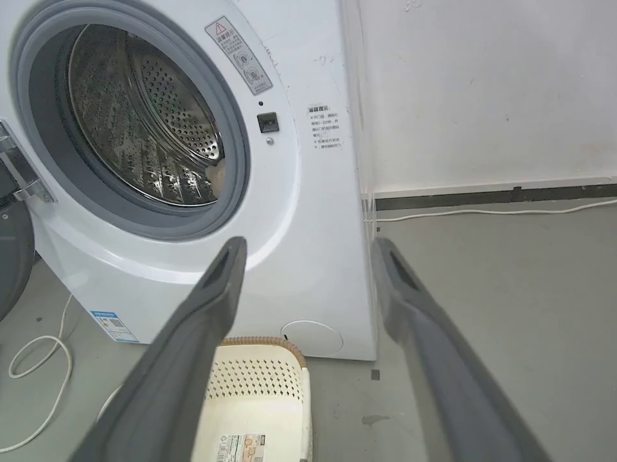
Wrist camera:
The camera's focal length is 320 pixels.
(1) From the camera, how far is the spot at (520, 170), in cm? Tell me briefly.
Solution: 86 centimeters, roughly.
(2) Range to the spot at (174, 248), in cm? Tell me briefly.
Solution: I'd estimate 52 centimeters.
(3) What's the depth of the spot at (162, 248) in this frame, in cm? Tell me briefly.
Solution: 53 centimeters.
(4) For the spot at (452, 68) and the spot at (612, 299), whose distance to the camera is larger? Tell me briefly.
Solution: I'd go with the spot at (452, 68).
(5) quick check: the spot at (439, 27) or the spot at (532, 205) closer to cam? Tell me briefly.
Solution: The spot at (439, 27) is closer.
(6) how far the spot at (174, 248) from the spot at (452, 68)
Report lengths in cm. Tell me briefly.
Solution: About 73 centimeters apart.
